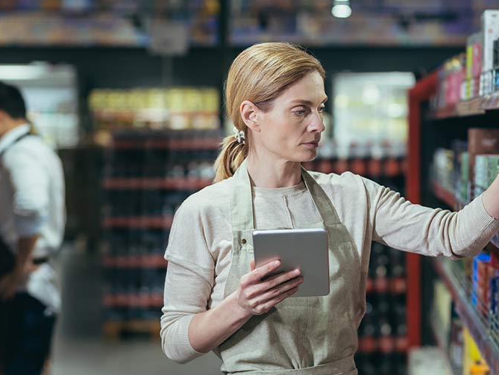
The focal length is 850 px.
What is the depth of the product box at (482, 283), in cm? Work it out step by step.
Edge pixels: (482, 252), (477, 307)
Physical span ≈ 20.1 cm
Span in the image = √((482 - 477)² + (307 - 252)²) = 55 px
Depth = focal length × physical span / span in the image = 850 × 20.1 / 55 = 310.6 cm
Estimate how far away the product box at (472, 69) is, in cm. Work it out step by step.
Edge pixels: (474, 33), (473, 97)
Physical span ≈ 23.3 cm
Span in the image = √((474 - 473)² + (97 - 33)²) = 64 px
Depth = focal length × physical span / span in the image = 850 × 23.3 / 64 = 309.5 cm
